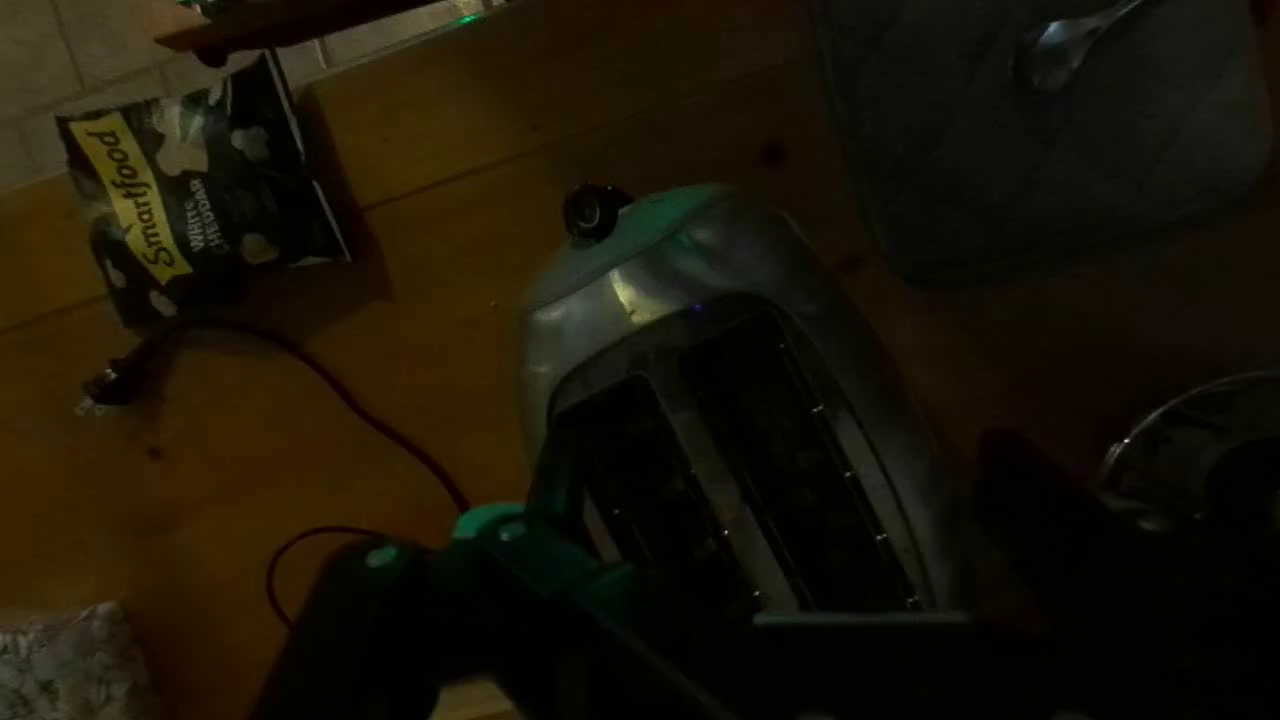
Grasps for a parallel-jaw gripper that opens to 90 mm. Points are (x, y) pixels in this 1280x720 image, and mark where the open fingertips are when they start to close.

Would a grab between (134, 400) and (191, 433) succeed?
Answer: No

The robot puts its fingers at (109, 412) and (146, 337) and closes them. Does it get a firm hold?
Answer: No

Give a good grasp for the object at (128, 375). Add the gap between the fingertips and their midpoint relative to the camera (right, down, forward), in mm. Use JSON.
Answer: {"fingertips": [[91, 348], [164, 402]], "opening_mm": 57, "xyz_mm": [-326, 7, 464]}

